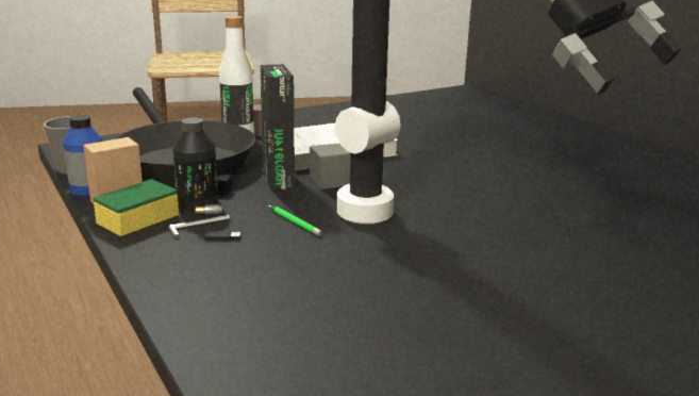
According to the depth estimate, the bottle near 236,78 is one hundred nineteen centimetres from the camera.
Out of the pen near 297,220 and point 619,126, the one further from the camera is point 619,126.
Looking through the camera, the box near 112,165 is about ninety-five centimetres away.
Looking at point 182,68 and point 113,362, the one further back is point 182,68.
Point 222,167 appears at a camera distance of one hundred six centimetres.
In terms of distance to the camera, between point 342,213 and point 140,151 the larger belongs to point 140,151.
